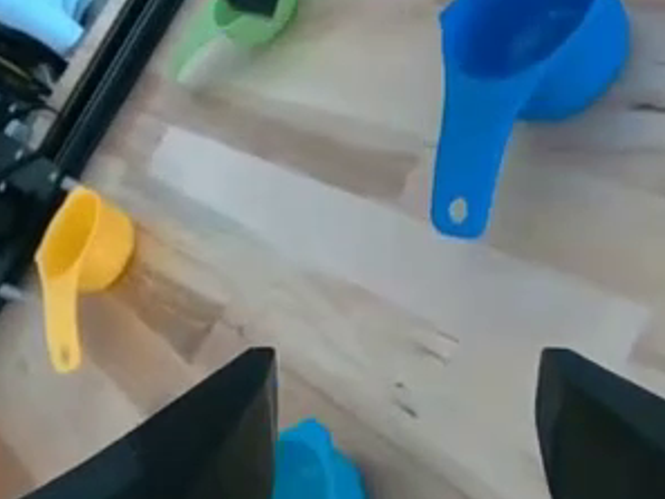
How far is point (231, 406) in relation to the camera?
3.28 inches

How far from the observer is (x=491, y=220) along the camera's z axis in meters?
0.34

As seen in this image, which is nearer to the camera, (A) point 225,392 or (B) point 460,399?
(A) point 225,392

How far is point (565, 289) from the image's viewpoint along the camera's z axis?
11.63 inches

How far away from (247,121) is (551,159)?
0.25m

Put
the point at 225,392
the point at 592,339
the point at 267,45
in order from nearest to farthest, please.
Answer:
the point at 225,392 < the point at 592,339 < the point at 267,45

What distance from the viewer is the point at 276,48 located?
0.53 meters

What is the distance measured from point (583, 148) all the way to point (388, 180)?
0.361 feet

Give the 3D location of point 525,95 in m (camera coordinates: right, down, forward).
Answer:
(0.079, -0.063, 0.297)

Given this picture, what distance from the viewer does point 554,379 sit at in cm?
9.8

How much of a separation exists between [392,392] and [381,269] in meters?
0.07

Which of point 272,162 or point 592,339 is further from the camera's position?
point 272,162

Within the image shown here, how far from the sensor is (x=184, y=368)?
1.453 ft

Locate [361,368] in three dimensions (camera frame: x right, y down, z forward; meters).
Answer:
(0.014, 0.057, 0.350)

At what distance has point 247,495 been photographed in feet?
0.27

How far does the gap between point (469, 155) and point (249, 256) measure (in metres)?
0.18

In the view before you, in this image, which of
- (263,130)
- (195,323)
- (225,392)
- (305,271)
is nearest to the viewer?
(225,392)

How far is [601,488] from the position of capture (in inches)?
3.25

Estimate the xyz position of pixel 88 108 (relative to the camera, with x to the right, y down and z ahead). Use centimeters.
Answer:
(-22.7, -13.1, 68.1)

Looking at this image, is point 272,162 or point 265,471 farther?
point 272,162

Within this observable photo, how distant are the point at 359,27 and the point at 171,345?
9.35 inches

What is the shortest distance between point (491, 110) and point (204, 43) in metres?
0.37

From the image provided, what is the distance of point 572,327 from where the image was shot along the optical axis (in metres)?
0.29
